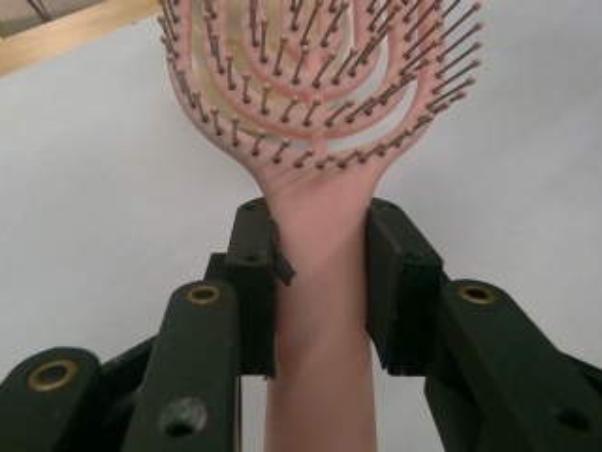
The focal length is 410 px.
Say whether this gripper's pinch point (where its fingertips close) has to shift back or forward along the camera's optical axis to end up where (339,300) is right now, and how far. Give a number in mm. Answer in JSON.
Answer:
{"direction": "back", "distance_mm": 27}

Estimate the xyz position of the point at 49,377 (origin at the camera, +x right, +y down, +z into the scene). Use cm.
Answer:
(-3.7, 2.3, 5.8)

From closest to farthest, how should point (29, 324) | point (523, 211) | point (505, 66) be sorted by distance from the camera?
point (29, 324)
point (523, 211)
point (505, 66)

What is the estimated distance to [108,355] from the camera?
187 millimetres

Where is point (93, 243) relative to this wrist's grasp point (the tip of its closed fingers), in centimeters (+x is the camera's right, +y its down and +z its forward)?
(-12.0, 0.8, 11.0)

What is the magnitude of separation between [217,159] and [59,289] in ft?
0.392

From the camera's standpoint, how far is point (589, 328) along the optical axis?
203 mm

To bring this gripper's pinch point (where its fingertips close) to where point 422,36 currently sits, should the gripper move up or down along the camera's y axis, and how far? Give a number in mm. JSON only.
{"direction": "up", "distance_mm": 45}

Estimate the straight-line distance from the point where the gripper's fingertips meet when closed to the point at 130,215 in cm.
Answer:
16.0

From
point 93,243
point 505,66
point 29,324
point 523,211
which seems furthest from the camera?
point 505,66

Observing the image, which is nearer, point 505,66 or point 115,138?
point 115,138

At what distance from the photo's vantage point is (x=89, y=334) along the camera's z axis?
0.192 m

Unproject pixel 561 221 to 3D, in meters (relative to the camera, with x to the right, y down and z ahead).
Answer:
(0.148, -0.003, 0.241)

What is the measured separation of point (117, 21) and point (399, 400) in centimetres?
40.0

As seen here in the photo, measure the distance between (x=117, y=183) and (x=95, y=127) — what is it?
0.061 meters

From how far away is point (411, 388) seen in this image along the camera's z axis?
0.603ft

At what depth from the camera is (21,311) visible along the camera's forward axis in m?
0.198

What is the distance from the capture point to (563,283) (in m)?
0.217

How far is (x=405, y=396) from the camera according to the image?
0.182 meters

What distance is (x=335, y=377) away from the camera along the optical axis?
0.086m

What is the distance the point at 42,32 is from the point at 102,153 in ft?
0.696

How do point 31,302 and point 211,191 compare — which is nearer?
point 31,302

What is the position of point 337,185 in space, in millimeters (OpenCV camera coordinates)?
(7, -8, 84)

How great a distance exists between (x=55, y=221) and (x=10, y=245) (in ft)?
0.088

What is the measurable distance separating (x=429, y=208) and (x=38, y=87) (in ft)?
0.990

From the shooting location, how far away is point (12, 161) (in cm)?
25.7
